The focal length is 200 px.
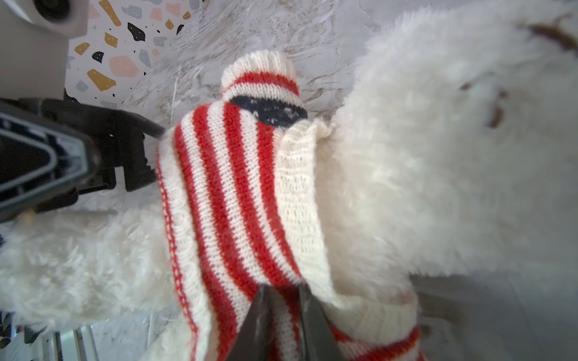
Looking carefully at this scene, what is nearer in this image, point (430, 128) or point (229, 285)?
point (430, 128)

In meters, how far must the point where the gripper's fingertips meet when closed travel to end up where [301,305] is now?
0.02

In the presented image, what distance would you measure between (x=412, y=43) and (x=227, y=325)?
0.427ft

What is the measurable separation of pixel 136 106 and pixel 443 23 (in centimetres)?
56.3

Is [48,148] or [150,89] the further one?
[150,89]

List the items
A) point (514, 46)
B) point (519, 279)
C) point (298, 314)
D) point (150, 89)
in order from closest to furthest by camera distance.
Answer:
point (514, 46), point (298, 314), point (519, 279), point (150, 89)

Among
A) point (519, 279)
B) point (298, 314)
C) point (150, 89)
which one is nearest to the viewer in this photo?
point (298, 314)

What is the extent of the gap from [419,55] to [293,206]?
0.222ft

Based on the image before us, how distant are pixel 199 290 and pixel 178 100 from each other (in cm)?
37.6

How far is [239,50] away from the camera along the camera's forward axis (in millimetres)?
353

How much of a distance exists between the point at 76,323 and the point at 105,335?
14.8cm

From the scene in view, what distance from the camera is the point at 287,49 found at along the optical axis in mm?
290

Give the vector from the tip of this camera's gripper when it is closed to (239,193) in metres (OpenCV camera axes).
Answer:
(-0.020, -0.044, 0.001)

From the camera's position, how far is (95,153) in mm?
87

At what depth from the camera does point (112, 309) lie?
115mm

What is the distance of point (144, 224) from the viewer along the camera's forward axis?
0.12 meters

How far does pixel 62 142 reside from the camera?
8.3cm

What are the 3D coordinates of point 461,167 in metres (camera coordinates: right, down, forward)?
(0.053, -0.003, 0.061)

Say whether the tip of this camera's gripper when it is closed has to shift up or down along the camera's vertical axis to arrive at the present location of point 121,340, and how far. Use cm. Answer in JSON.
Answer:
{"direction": "down", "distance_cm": 10.2}

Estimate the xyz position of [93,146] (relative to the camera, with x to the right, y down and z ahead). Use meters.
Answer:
(-0.082, -0.013, 0.087)

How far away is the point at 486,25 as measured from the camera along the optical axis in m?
0.06

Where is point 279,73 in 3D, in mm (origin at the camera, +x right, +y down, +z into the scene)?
(-3, -56, 116)

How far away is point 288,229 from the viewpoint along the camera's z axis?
8.4cm

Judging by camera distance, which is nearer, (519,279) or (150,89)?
(519,279)

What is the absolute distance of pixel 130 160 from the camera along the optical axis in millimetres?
177

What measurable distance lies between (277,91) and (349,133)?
5.0 cm

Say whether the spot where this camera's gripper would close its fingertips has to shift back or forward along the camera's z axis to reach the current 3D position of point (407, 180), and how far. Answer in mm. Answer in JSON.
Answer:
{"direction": "back", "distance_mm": 28}
